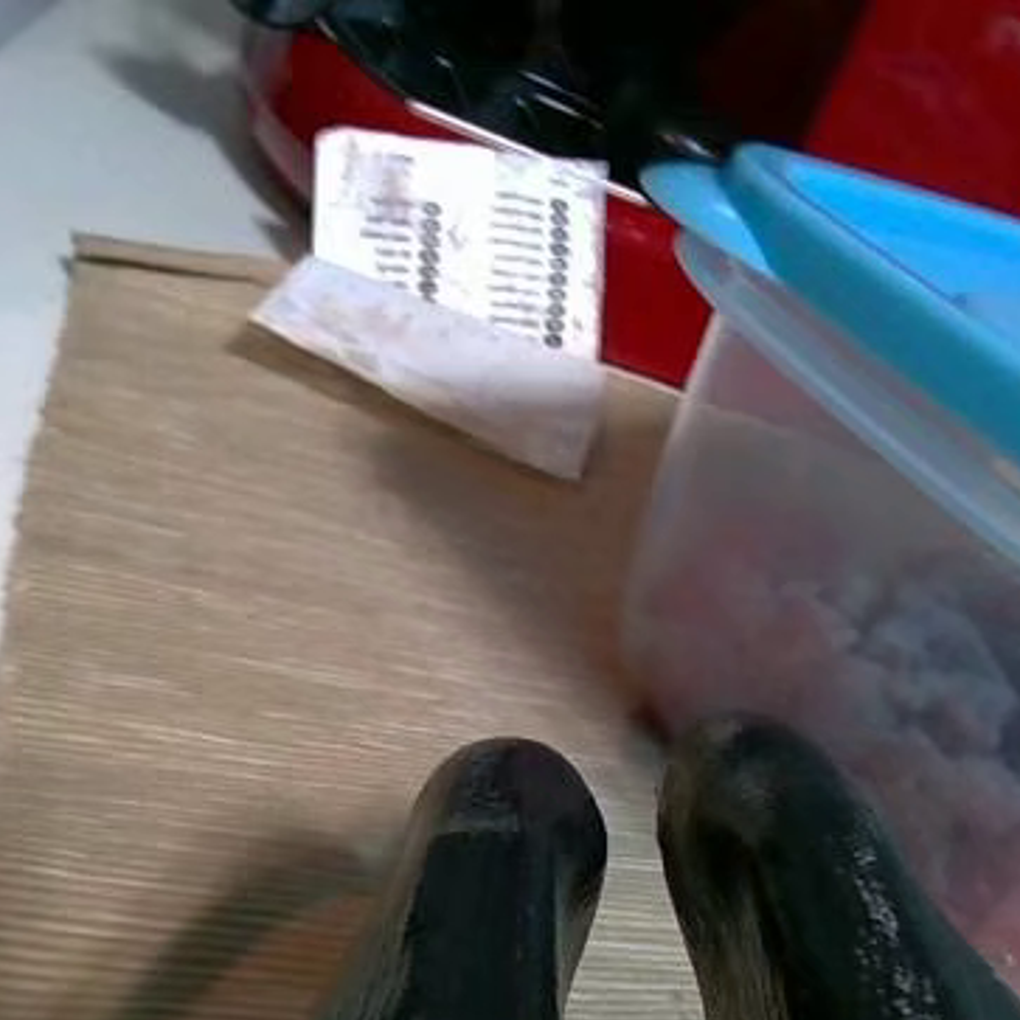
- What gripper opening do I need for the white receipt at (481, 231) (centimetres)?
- Approximately 3.8 cm.
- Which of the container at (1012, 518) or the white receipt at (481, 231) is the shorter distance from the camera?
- The nearer one is the container.
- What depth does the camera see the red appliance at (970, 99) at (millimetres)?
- I'd say 289 mm.
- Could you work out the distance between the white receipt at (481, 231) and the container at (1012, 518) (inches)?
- My estimate is 7.4 in.
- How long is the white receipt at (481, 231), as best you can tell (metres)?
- around 0.072 m
